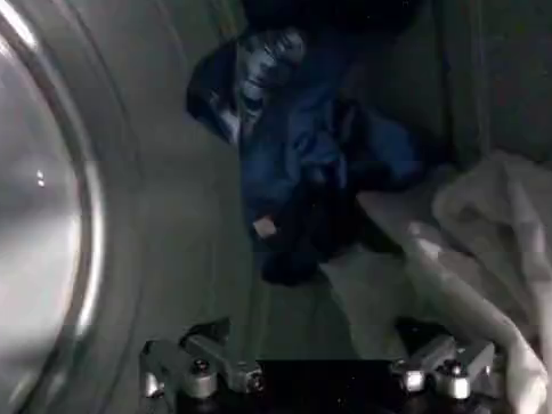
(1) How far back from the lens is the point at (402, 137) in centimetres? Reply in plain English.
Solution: The z-distance from the camera to the point at (402, 137) is 21.7 cm.
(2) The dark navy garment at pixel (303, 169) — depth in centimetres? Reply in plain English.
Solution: The distance between the lens and the dark navy garment at pixel (303, 169) is 22.5 cm.
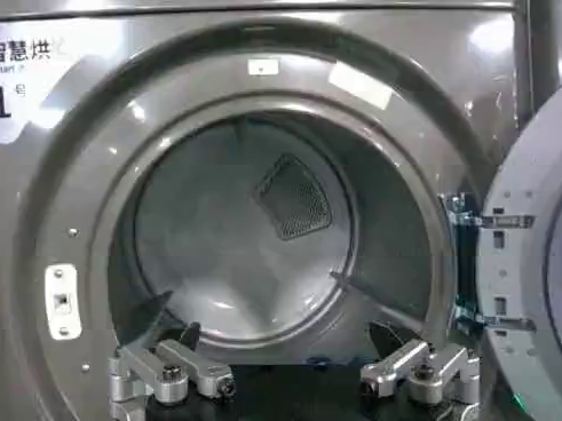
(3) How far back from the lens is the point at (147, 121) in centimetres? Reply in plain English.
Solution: The z-distance from the camera to the point at (147, 121) is 19.6 cm.
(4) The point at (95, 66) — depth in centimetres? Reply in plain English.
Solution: The distance between the lens and the point at (95, 66) is 18.7 cm.
